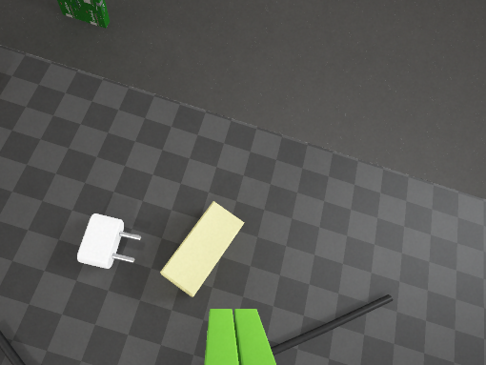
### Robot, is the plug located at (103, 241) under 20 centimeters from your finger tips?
yes

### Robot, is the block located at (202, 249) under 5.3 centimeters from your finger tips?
no

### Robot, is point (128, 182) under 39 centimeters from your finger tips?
yes

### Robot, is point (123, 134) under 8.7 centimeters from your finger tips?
no

